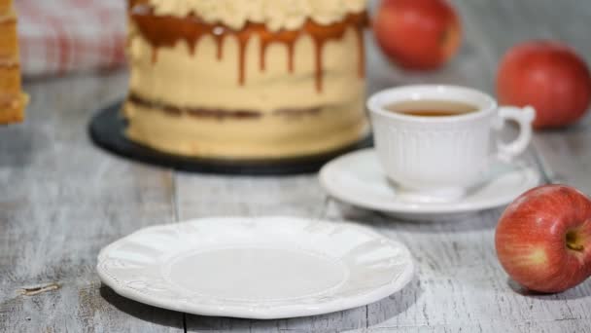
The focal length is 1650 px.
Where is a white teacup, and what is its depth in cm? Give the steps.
Pixel: (443, 139)
Edges: (375, 141), (531, 135)
Size in pixels = √((531 - 375)² + (141 - 135)²) = 156 px
Actual size ≈ 11.3 cm
Distance from the camera = focal length × actual size / size in pixels = 1650 × 11.3 / 156 = 119.5 cm
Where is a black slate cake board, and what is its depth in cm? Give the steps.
Pixel: (129, 149)
Edges: (90, 135), (370, 145)
Size in pixels = √((370 - 90)² + (145 - 135)²) = 280 px
Actual size ≈ 22.4 cm
Distance from the camera = focal length × actual size / size in pixels = 1650 × 22.4 / 280 = 132.0 cm
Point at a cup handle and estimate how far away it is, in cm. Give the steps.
Pixel: (524, 130)
Edges: (507, 161), (520, 108)
Size in pixels = √((520 - 507)² + (161 - 108)²) = 55 px
Actual size ≈ 4.1 cm
Distance from the camera = focal length × actual size / size in pixels = 1650 × 4.1 / 55 = 123.0 cm
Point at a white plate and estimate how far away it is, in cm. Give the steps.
Pixel: (255, 267)
Edges: (97, 267), (412, 267)
Size in pixels = 412 - 97 = 315 px
Actual size ≈ 20.8 cm
Distance from the camera = focal length × actual size / size in pixels = 1650 × 20.8 / 315 = 109.0 cm
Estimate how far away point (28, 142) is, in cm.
138.3
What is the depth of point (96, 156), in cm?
135.5
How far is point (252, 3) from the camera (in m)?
1.271
